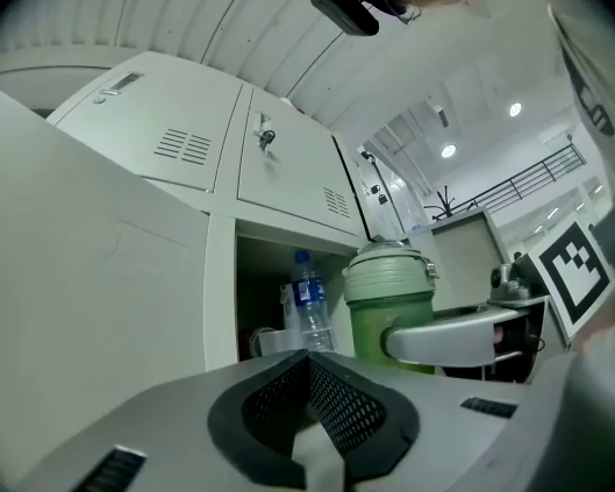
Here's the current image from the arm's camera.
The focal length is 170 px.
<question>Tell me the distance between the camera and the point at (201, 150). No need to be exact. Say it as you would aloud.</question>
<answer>twenty-one centimetres</answer>
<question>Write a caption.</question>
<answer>A gripper's view of an open white locker with a water bottle and a green jug.</answer>
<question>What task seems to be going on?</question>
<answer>A gripper seems to be handling items at an open locker compartment.</answer>
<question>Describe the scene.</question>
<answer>A wide-angle view looks up at a bank of white metal lockers, with one lower compartment open and a clear plastic bottle inside. A green lidded container stands beside it, and gripper parts fill the bottom of the view. On the right are a black and white square marker, a railing and ceiling lights.</answer>
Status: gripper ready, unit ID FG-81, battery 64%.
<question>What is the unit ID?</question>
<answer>FG-81</answer>
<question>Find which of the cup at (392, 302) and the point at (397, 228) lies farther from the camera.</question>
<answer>the point at (397, 228)</answer>
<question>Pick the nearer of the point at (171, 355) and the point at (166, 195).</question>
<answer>the point at (171, 355)</answer>
